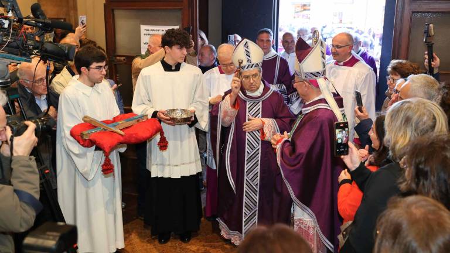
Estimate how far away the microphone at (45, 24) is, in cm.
273.4
